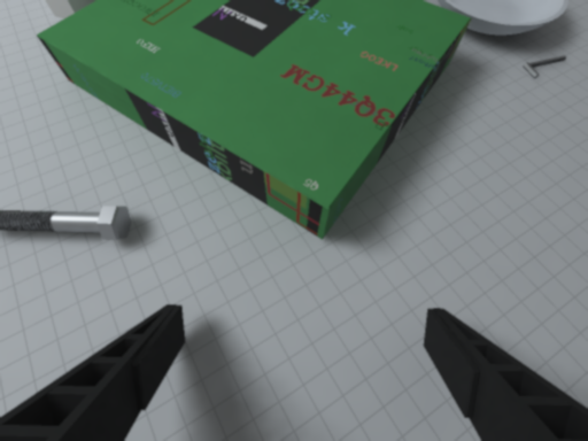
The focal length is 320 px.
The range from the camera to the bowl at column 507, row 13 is 245 mm.
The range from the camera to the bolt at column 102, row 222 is 145 mm.
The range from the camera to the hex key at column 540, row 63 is 220 mm.
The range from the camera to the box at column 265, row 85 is 164 mm.
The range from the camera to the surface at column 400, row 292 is 148 mm.
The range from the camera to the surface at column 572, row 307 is 146 mm.
